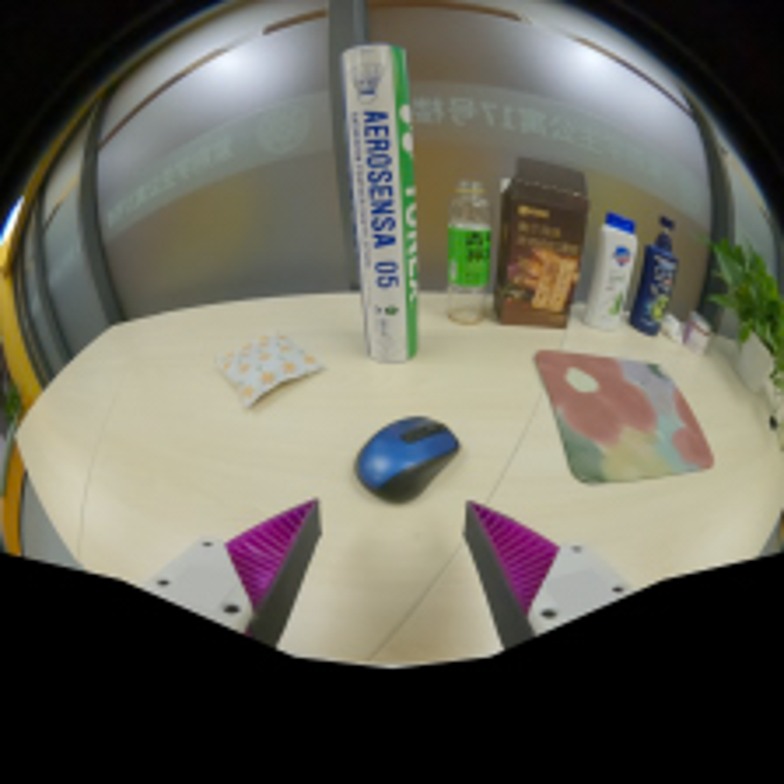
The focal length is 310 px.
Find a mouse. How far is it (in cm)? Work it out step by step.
Location: (404, 456)
Edge pixels: (380, 431), (430, 480)
Span in the image = sqrt((430 - 380)^2 + (480 - 431)^2) = 70 px
True span: about 5.5 cm
Distance from the camera = focal length * true span / span in the image = 310 * 5.5 / 70 = 24.4 cm
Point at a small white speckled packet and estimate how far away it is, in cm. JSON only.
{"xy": [264, 362], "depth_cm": 34.9}
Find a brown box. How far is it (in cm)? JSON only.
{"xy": [544, 204], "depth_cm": 30.7}
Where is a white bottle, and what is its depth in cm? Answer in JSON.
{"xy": [617, 250], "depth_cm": 33.2}
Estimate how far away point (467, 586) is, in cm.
17.8
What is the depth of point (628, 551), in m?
0.17
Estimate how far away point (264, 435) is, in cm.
29.5
